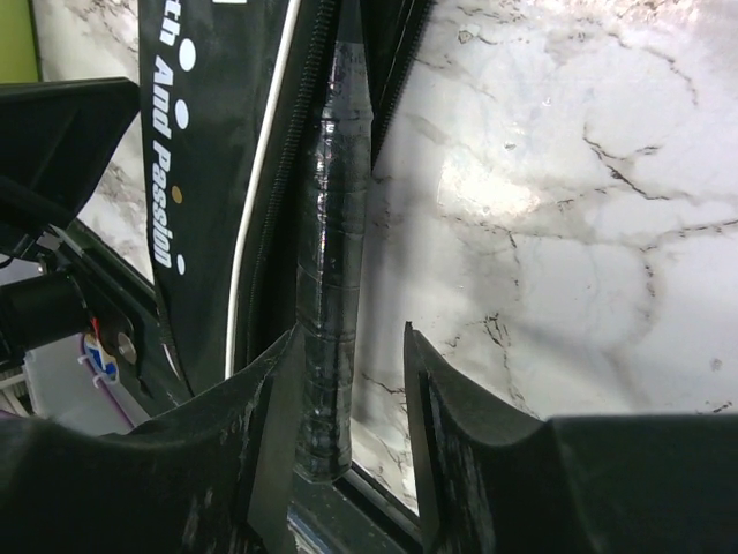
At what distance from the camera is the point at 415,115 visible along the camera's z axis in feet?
0.540

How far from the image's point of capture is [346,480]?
265 millimetres

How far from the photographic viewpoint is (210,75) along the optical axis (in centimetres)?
17.6

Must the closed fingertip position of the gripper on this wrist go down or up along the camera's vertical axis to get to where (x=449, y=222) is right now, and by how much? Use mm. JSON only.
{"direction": "up", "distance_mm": 41}

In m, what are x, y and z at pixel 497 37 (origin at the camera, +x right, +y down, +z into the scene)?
(0.039, -0.075, 0.139)

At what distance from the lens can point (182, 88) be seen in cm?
19.1

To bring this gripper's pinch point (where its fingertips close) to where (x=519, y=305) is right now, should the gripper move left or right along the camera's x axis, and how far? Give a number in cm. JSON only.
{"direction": "right", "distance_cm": 5.9}

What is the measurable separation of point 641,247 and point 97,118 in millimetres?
255

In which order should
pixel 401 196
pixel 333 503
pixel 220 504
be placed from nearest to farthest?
pixel 220 504 → pixel 401 196 → pixel 333 503

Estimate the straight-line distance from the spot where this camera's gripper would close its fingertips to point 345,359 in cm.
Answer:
3.6

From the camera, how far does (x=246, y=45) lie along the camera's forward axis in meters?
0.157

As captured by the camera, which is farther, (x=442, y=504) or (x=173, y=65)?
(x=173, y=65)

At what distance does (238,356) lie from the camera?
0.201m

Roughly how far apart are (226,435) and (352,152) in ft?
0.356

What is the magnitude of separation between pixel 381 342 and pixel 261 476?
0.129m

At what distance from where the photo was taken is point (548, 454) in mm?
36

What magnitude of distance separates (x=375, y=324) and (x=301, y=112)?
0.335 feet

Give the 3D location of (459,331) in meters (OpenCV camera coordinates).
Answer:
(0.035, 0.021, 0.181)

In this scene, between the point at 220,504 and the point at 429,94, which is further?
the point at 429,94

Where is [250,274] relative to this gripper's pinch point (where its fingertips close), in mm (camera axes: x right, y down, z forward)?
(-41, -22, 28)

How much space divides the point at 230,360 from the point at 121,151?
202mm

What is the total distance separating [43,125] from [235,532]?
229 millimetres

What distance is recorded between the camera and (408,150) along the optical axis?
17.1 centimetres

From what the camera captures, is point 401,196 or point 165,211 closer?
point 401,196

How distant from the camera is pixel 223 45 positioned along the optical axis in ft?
0.548

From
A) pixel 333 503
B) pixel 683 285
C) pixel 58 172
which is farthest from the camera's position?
pixel 333 503

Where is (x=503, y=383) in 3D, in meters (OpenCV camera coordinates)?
(0.051, 0.041, 0.176)
